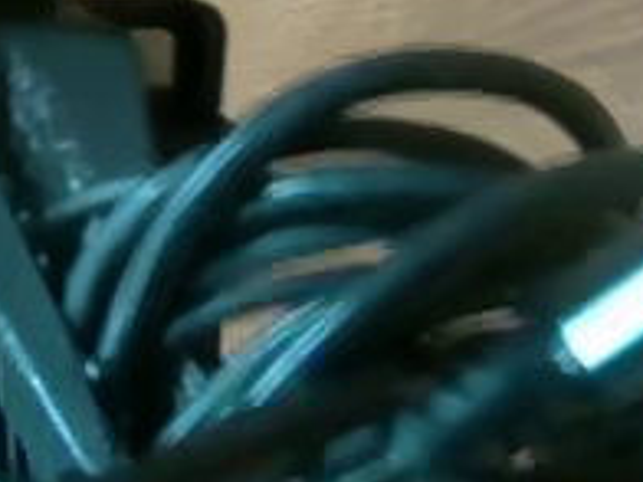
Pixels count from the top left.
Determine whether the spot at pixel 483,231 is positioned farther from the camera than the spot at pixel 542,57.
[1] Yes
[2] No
2
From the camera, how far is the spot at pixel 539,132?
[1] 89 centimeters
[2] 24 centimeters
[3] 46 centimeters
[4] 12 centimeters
3
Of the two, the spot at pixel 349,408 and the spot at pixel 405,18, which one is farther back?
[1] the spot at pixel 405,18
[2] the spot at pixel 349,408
1
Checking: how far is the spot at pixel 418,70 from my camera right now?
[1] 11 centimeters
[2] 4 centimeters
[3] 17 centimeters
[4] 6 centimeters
1
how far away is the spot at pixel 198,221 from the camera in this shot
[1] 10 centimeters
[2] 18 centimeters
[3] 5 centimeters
1
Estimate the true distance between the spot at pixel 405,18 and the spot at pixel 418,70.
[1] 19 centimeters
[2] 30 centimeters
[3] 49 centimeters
3
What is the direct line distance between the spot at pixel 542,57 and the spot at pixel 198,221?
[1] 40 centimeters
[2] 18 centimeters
1
